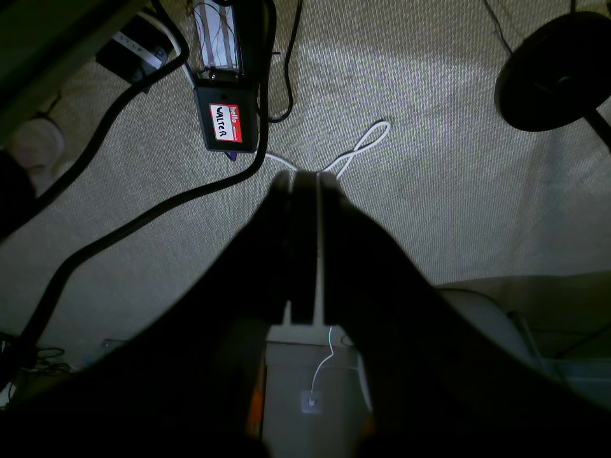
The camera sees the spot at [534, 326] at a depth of 140.1 cm.
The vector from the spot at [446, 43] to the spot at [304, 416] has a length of 144.0 cm.
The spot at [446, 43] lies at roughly 59.5 cm from the camera.
